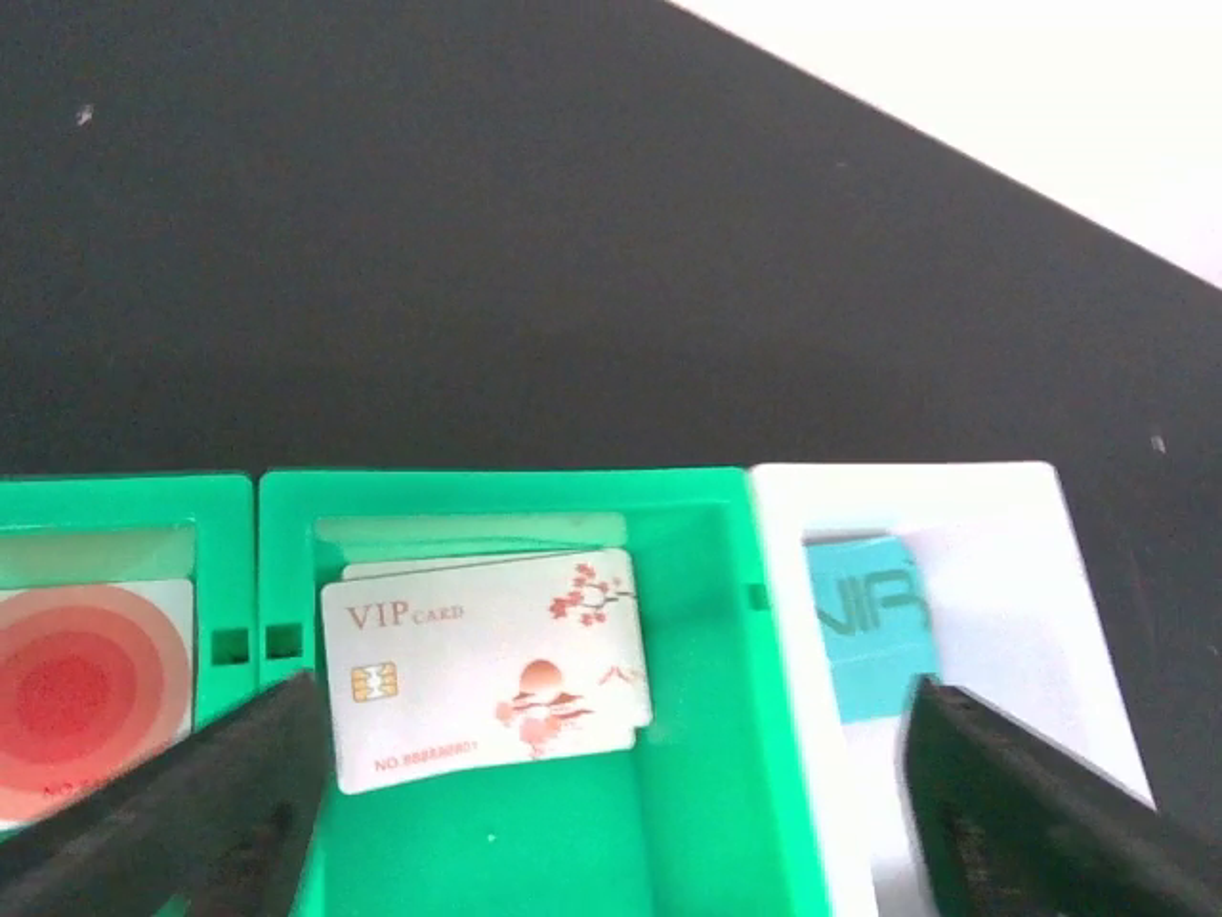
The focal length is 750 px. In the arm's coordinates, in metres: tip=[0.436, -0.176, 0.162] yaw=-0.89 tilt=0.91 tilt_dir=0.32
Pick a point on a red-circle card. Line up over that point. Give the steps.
Red-circle card: pixel (96, 658)
Spot straight below the gripper: (430, 743)
Offset right in the image ≈ -0.082 m
Offset up in the image ≈ 0.016 m
Image right, in the arm's axes = (cos(yaw), sin(yaw)) = (cos(-0.89), sin(-0.89)) = (0.629, -0.777)
Image up, in the arm's axes = (-sin(yaw), cos(yaw)) = (0.777, 0.629)
Move = offset right × image right + offset up × image up = -0.082 × (0.629, -0.777) + 0.016 × (0.777, 0.629) = (-0.039, 0.074) m
Target = tip + move = (0.436, -0.176) + (-0.039, 0.074) = (0.397, -0.102) m
Distance to move = √((-0.039)² + 0.074²) = 0.084 m
Lined up before moving (within 0.02 m)? 0.084 ≥ 0.02, so no
